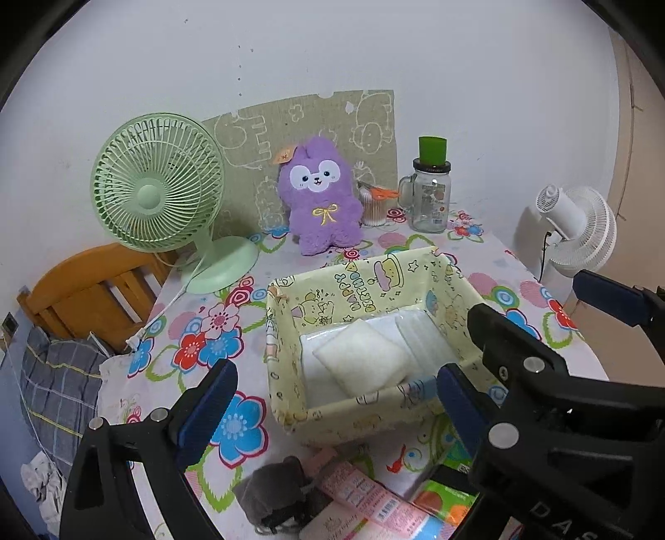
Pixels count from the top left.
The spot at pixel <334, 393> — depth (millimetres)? 255 millimetres
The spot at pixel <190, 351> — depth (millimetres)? 330 millimetres
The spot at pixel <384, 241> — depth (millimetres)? 472 millimetres
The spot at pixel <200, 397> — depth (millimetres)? 79 millimetres
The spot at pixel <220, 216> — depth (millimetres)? 526 millimetres
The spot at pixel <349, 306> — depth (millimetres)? 298 millimetres
